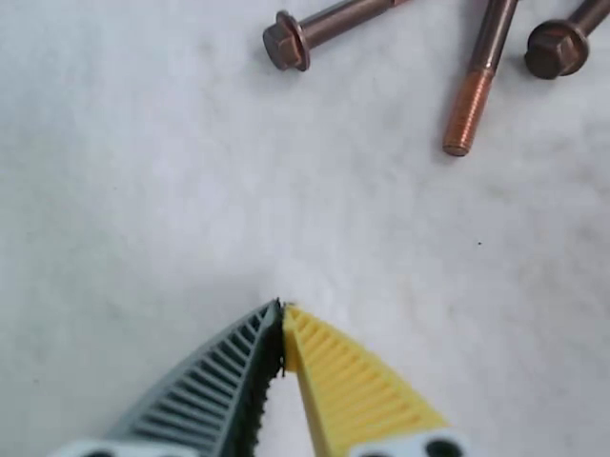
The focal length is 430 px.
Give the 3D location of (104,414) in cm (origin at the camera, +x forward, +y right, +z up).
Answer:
(13.7, -6.4, -5.8)

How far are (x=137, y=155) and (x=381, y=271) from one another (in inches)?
3.71

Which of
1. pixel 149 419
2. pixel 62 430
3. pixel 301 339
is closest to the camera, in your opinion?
pixel 149 419

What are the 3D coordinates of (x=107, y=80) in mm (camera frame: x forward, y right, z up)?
(157, -72, 55)

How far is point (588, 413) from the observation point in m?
0.133

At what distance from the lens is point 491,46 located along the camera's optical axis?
0.147m

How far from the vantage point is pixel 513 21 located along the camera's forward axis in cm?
15.8

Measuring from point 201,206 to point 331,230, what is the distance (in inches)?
1.79

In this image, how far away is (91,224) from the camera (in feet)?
0.487

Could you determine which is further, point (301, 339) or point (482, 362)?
point (482, 362)

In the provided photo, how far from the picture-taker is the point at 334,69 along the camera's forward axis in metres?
0.156

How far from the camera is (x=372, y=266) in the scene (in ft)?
0.472

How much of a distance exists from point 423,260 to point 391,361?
0.113 feet

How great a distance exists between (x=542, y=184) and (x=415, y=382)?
0.078 metres

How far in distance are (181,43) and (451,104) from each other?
3.95 inches

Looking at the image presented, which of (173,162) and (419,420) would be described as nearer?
(419,420)

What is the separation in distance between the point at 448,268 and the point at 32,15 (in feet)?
0.585

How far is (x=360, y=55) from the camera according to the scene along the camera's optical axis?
0.157 metres

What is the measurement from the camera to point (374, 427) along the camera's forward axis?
0.084m

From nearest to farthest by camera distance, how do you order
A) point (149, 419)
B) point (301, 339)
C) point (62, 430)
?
point (149, 419)
point (301, 339)
point (62, 430)

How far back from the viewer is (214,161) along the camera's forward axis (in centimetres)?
15.1

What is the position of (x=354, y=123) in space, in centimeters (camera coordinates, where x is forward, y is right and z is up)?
(15.3, 1.7, 3.8)

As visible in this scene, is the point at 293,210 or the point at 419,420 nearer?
the point at 419,420
